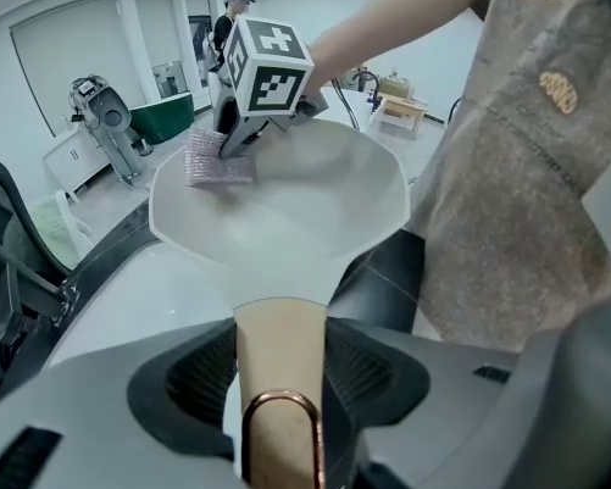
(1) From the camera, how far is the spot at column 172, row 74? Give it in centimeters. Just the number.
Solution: 200.1
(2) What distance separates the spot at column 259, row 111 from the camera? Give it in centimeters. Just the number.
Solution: 15.8
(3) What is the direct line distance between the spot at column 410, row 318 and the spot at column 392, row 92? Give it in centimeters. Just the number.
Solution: 377.1
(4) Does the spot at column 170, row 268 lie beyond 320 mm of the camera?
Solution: no
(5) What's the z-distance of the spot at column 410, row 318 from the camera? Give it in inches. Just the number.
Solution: 8.3
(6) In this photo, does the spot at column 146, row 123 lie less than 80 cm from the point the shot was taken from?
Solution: no
